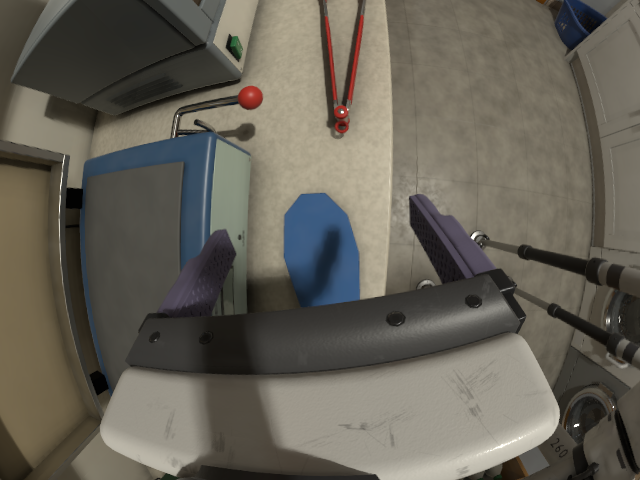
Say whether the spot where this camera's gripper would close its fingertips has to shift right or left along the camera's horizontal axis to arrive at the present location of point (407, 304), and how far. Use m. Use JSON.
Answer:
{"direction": "right", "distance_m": 0.024}

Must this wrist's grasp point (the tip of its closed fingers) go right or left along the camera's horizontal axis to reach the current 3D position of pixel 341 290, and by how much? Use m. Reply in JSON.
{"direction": "right", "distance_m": 0.027}

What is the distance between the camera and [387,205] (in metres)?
0.287

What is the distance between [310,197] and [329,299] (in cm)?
12.1

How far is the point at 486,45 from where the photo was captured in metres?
0.937

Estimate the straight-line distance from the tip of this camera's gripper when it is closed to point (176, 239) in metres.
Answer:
0.154

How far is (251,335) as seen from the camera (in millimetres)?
62

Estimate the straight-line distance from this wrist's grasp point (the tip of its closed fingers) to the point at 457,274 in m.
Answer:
0.088

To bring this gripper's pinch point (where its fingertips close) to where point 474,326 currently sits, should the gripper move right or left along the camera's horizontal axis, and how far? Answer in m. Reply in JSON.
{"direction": "right", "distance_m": 0.037}

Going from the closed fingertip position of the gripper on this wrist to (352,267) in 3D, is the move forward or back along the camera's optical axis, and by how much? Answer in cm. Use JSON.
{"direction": "forward", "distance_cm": 13.9}

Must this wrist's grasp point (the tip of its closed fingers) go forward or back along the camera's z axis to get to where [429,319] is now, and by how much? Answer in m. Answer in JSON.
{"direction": "back", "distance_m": 0.098}

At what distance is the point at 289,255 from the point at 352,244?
75 millimetres

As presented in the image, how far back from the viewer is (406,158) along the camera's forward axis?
1084mm

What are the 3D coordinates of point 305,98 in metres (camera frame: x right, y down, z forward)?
(-0.018, -0.180, 0.295)

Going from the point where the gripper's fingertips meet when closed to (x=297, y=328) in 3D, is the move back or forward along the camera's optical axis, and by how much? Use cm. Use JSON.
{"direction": "back", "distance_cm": 9.1}

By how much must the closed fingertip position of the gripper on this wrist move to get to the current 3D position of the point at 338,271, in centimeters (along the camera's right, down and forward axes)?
(2.3, 4.4, 14.2)

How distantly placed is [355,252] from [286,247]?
81 millimetres

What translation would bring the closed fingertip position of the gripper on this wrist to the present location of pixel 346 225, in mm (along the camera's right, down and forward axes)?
(32, -8, 137)

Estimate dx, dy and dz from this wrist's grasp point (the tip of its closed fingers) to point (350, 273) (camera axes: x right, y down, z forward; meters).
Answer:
(0.037, 0.047, 0.140)

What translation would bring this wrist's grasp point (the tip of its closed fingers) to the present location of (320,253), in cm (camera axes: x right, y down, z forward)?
(0.2, 2.4, 14.4)
